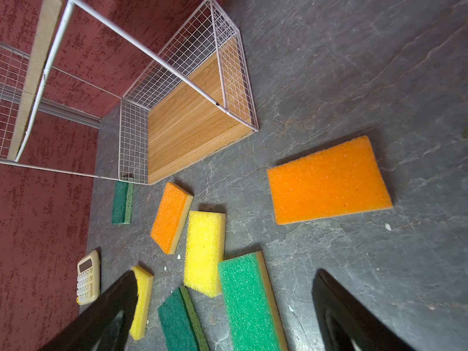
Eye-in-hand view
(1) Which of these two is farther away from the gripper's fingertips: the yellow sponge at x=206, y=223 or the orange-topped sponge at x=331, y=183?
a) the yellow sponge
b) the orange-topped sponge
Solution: a
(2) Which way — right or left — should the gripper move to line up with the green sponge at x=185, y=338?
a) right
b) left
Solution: b
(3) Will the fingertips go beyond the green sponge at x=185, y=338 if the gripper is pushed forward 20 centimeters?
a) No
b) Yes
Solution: b
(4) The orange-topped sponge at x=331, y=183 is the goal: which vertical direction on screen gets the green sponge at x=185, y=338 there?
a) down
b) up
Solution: b
